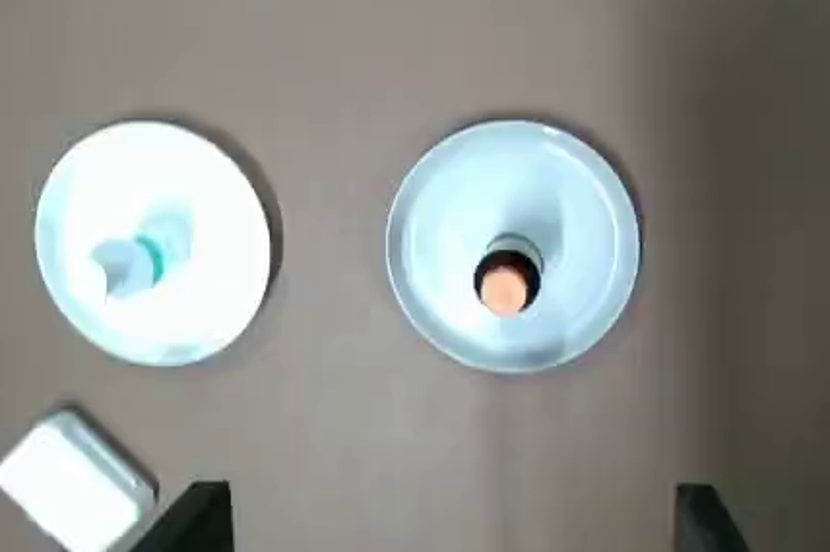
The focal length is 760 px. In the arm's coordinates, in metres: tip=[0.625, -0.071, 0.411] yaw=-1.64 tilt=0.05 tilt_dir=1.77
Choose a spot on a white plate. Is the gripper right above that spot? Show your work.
White plate: pixel (509, 175)
Going straight down, the gripper lands at: (518, 257)
Offset right in the image ≈ -0.010 m
Offset up in the image ≈ 0.051 m
Image right, in the arm's axes = (cos(yaw), sin(yaw)) = (cos(-1.64), sin(-1.64)) = (-0.069, -0.998)
Image up, in the arm's axes = (-sin(yaw), cos(yaw)) = (0.998, -0.069)
Move = offset right × image right + offset up × image up = -0.010 × (-0.069, -0.998) + 0.051 × (0.998, -0.069) = (0.052, 0.006) m
New position = tip + move = (0.625, -0.071) + (0.052, 0.006) = (0.677, -0.065) m
Distance to move = √(0.052² + 0.006²) = 0.052 m
Lined up (within 0.02 m)? 0.052 ≥ 0.02, so no
